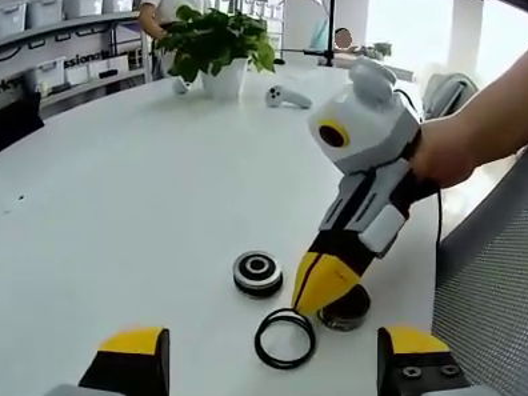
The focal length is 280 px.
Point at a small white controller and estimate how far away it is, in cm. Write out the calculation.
Pixel: (279, 95)
Endpoints: (265, 96), (307, 97)
Size in pixels = √((307 - 265)² + (97 - 96)²) = 42 px
True size ≈ 11.3 cm
Distance = focal length · true size / size in pixels = 280 · 11.3 / 42 = 75.3 cm
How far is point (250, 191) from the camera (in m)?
0.37
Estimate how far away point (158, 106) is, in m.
0.76
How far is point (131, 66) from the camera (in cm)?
229.6
